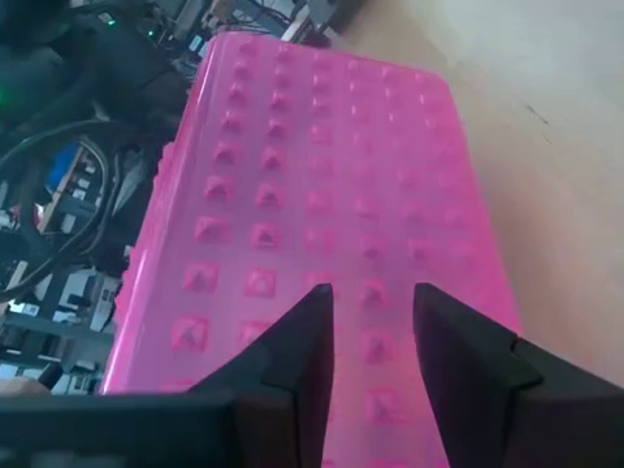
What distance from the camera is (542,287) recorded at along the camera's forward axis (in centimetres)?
18.5

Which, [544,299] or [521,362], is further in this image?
[544,299]

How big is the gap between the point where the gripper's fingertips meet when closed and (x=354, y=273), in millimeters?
29

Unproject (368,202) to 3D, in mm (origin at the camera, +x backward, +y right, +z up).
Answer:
(-154, 21, 12)

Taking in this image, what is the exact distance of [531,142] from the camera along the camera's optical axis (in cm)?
22.2

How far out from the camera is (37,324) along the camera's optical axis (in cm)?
260.3

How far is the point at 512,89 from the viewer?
0.815 ft

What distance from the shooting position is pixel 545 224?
19.6cm

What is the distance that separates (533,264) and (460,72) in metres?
0.17

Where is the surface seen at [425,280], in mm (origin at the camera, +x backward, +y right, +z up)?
(-138, 38, -15)

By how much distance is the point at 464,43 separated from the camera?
1.003 feet

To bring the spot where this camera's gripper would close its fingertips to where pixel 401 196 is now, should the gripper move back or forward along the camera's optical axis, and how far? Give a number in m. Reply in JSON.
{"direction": "forward", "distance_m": 0.050}

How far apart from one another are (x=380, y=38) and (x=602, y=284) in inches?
13.54

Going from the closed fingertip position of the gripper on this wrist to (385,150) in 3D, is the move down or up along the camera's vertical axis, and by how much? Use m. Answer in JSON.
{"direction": "up", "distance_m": 0.053}

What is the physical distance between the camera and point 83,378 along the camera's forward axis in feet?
9.05

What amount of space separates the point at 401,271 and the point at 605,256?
9.7 cm

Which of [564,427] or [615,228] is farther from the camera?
[615,228]

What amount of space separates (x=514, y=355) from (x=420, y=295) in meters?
0.04

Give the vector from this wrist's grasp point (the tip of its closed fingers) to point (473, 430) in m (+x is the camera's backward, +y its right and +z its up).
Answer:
(0.034, 0.011, -0.017)

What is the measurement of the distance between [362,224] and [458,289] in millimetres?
39

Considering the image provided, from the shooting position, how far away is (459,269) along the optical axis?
14.3cm

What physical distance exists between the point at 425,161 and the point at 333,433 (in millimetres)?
111

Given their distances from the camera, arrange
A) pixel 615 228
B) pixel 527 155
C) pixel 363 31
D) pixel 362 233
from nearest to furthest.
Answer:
pixel 362 233 < pixel 615 228 < pixel 527 155 < pixel 363 31

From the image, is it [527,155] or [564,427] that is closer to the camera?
[564,427]

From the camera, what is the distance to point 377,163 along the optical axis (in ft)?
0.55

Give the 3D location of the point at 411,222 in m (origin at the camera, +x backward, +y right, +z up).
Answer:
(-0.152, 0.036, 0.004)

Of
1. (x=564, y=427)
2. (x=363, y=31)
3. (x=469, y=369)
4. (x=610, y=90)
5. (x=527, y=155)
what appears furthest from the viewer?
(x=363, y=31)
